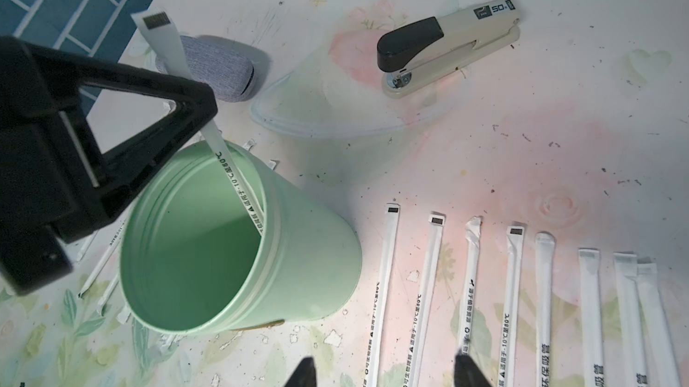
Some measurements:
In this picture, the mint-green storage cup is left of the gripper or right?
left
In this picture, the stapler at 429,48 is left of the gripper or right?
right
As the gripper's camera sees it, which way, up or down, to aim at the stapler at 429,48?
up
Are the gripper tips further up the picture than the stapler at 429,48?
no
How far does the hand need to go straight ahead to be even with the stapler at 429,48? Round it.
approximately 27 centimeters
